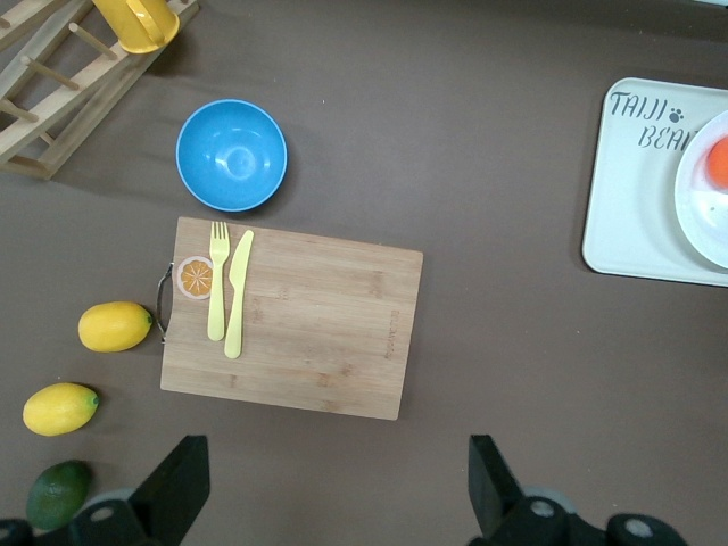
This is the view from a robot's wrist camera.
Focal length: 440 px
From the viewpoint of this photo, the spot at [372, 106] is 23 in away.
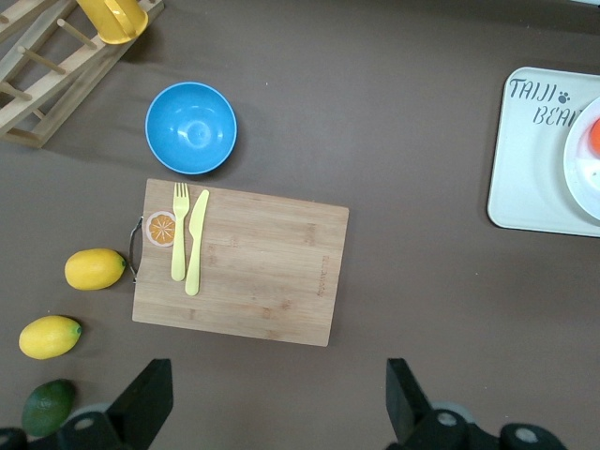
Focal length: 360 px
From the viewpoint of this photo, the spot at [130, 307] is 24 in away.
